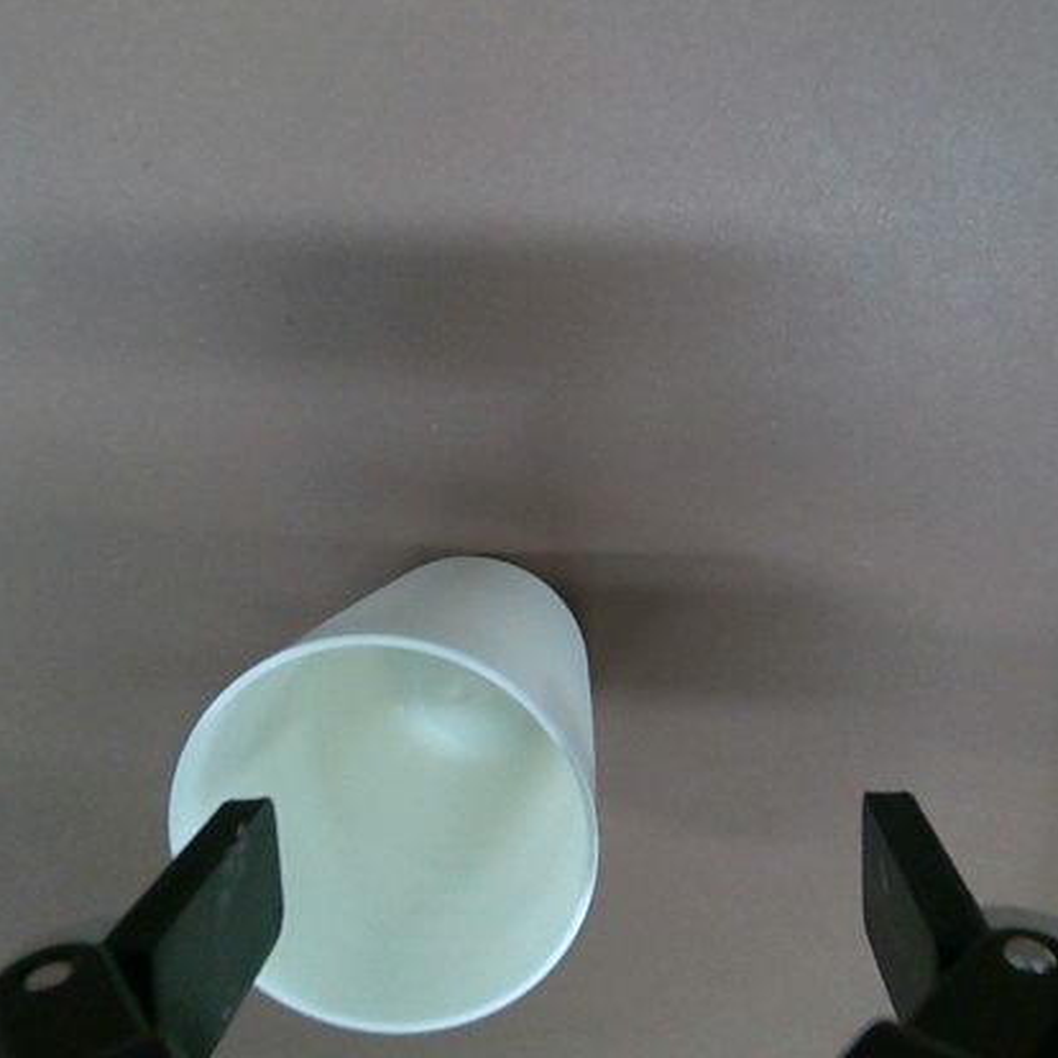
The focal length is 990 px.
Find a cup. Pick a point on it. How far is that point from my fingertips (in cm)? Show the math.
Where the fingertips would meet: pixel (569, 808), depth ≈ 16.4 cm
Cup: pixel (415, 739), depth ≈ 24.5 cm
Ahead = object depth − fingertip depth = 24.5 − 16.4 = 8.1 cm
Right of the fingertips ≈ -4.4 cm
Down from the fingertips ≈ 1.2 cm
Straight-line distance = √(ahead² + right² + down²) = √(8.1² + (-4.4)² + 1.2²) = 9.3 cm
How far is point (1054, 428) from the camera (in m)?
0.230
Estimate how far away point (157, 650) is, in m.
0.253
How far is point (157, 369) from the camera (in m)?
0.239
